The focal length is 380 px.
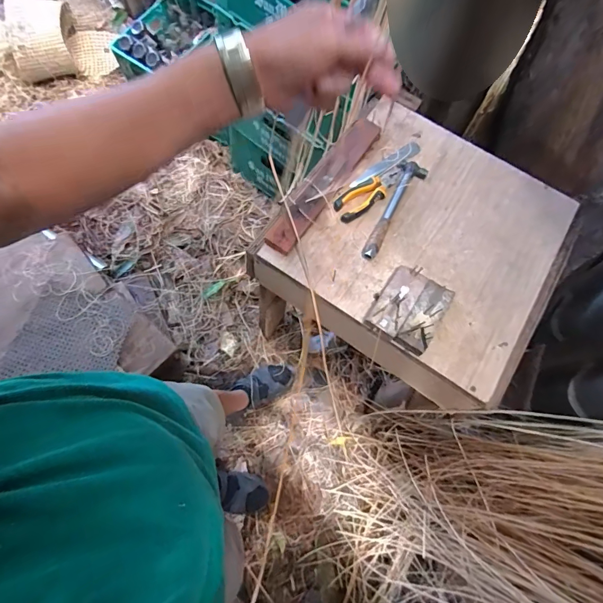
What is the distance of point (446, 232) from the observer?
0.72 m

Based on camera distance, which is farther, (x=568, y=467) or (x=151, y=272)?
(x=151, y=272)

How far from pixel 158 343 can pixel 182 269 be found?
0.36 metres

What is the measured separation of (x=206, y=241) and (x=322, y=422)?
78.7 centimetres

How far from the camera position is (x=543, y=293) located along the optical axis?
2.314ft

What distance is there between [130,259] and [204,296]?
313mm

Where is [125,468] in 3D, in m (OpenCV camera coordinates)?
(-0.137, 0.130, 0.294)

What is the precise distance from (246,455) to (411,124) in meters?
1.05

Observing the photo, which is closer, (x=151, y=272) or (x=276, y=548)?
(x=276, y=548)

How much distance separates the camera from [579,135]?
2.682 feet

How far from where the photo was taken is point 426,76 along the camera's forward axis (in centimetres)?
120.8

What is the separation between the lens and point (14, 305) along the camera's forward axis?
44.40 inches

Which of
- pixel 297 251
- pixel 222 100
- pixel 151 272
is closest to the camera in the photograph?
pixel 222 100

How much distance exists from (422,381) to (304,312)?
64.4 centimetres

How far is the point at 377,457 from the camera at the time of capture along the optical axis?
1203mm

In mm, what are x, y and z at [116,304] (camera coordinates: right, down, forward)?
(-568, 11, 1162)

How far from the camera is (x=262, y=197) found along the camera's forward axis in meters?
1.51

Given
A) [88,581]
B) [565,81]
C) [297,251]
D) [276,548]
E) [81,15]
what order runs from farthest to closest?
[81,15]
[276,548]
[565,81]
[297,251]
[88,581]

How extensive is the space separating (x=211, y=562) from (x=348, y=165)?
0.66 metres

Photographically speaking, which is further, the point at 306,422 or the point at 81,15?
the point at 81,15

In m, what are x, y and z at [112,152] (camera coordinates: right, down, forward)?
(-0.160, -0.126, 0.319)

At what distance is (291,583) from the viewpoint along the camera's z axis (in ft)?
3.63

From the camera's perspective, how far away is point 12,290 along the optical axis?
3.718 feet
